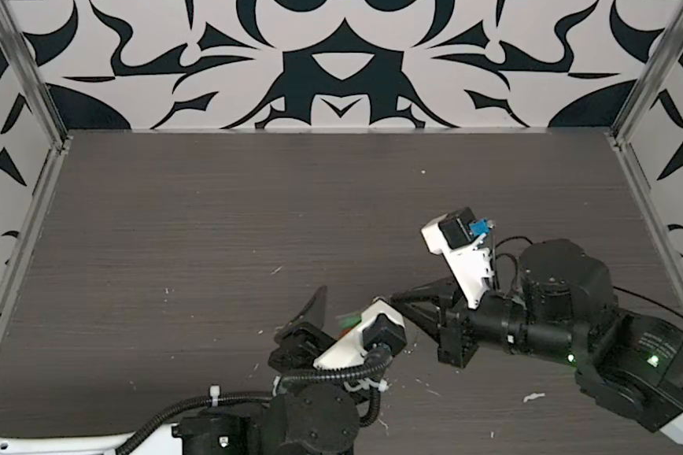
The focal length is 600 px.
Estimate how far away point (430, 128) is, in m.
1.275
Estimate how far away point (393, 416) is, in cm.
87.0
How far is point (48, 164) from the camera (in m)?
1.251
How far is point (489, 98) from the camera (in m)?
1.231
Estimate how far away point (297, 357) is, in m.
0.587
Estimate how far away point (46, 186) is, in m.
1.208
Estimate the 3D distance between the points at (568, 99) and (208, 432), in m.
1.007
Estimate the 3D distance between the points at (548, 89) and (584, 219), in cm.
27.5
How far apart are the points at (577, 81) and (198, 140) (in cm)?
78.4
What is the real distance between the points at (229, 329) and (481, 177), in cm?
57.7
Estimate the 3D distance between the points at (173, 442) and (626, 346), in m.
0.388
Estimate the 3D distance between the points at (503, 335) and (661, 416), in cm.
13.9
